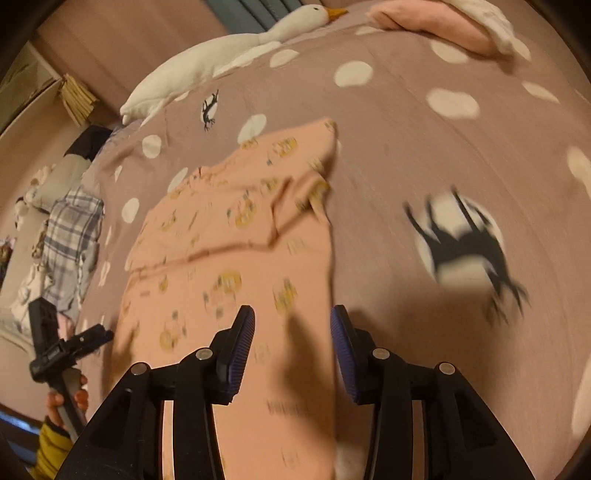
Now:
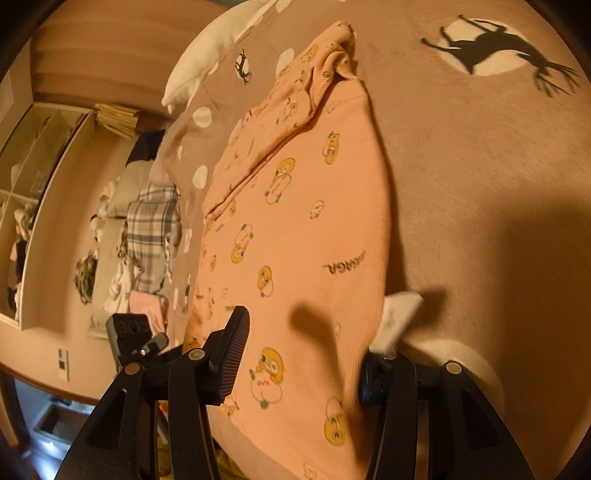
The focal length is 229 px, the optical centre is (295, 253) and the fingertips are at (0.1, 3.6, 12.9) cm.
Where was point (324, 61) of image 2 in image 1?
[302, 184]
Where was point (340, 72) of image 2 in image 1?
[313, 205]
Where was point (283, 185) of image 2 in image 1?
[226, 302]
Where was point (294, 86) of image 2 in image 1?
[259, 186]
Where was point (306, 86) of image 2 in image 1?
[273, 201]
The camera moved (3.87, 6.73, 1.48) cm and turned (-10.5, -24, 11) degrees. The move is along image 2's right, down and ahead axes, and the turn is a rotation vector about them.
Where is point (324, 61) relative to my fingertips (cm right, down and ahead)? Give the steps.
In image 1: (302, 184)
Lens distortion: too large to triangulate
Depth ≈ 14.6 cm
Right of the camera ≈ 2.6 cm
Down from the camera ≈ -16.9 cm
From the fingertips = (right, down, depth) - fingertips = (2.6, -16.9, 14.6) - (0.1, 3.6, 12.9) = (2.5, -20.5, 1.7) cm
Between the fingers? no
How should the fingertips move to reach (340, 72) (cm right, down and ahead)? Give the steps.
In image 1: (313, 205)
Lens distortion: too large to triangulate
Depth ≈ 14.0 cm
Right of the camera ≈ 3.7 cm
Down from the camera ≈ -14.8 cm
From the fingertips = (right, down, depth) - fingertips = (3.7, -14.8, 14.0) - (0.1, 3.6, 12.9) = (3.6, -18.4, 1.1) cm
Between the fingers? no
